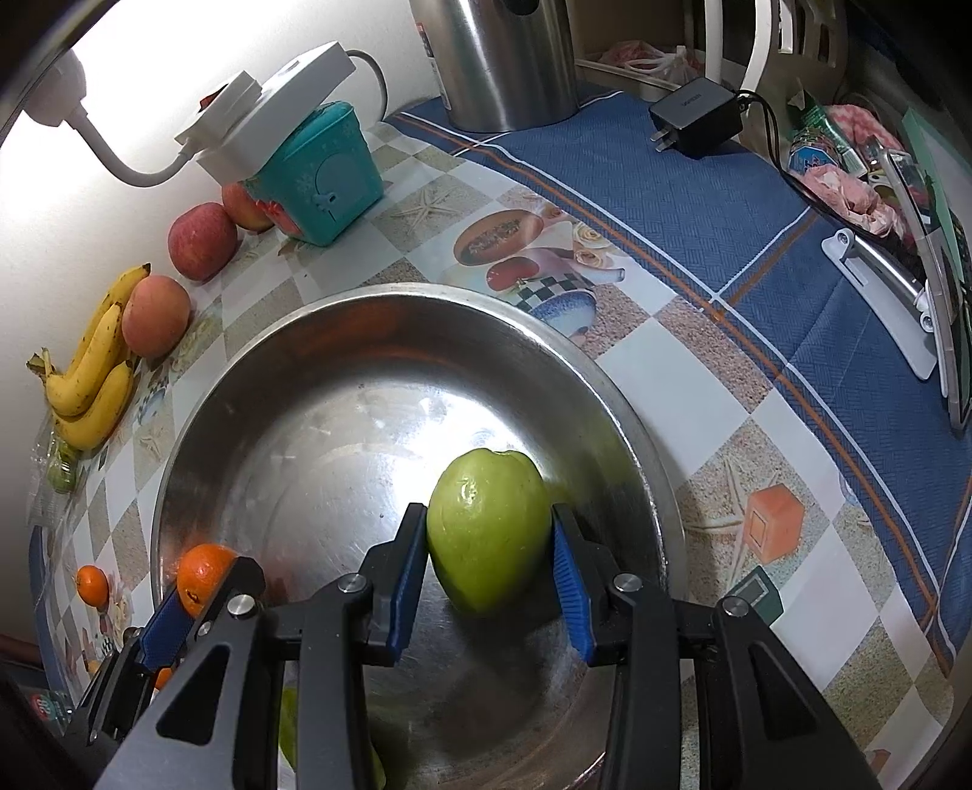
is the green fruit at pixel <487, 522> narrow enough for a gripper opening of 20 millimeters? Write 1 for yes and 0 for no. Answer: 0
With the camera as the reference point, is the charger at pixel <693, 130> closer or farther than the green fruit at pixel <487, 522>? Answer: Farther.
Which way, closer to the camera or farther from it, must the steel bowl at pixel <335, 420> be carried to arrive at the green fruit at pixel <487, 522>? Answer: Closer.
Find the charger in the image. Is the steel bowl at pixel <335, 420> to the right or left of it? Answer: Left.
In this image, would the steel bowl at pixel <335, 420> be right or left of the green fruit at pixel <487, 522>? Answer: Left.
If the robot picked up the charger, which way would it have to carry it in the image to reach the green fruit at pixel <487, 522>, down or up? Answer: Down.
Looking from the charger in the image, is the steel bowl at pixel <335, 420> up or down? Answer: Down.
